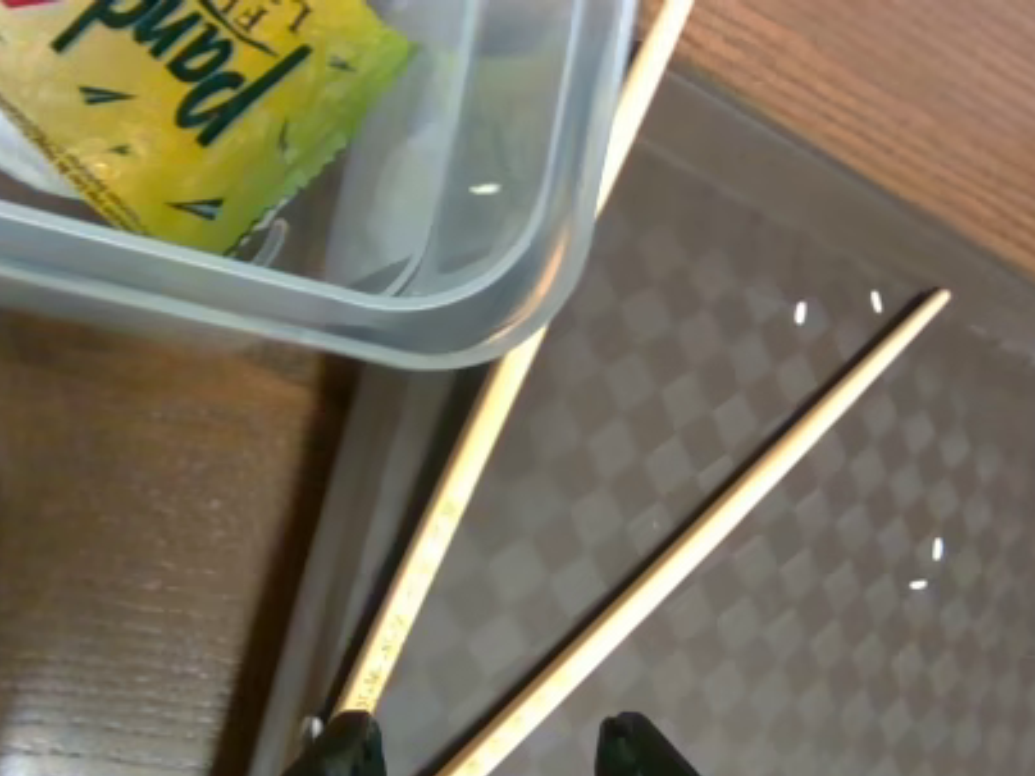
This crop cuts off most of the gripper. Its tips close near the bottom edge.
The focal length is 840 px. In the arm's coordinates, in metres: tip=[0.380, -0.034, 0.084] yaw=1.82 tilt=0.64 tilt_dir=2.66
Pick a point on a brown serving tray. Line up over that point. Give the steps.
Brown serving tray: at (885, 669)
Going straight down, the gripper lands at: (299, 621)
Error right in the image ≈ 0.179 m
Error up in the image ≈ -0.027 m
Image right, in the arm's axes = (cos(yaw), sin(yaw)) = (cos(1.82), sin(1.82)) = (-0.247, 0.969)
Image up, in the arm's axes = (-sin(yaw), cos(yaw)) = (-0.969, -0.247)
Move = error right × image right + error up × image up = 0.179 × (-0.247, 0.969) + (-0.027) × (-0.969, -0.247) = (-0.018, 0.180) m
New position = tip + move = (0.380, -0.034) + (-0.018, 0.180) = (0.362, 0.146) m
Length of the move = √((-0.018)² + 0.180²) = 0.181 m
Already lined up (within 0.02 m)? 0.181 ≥ 0.02, so no
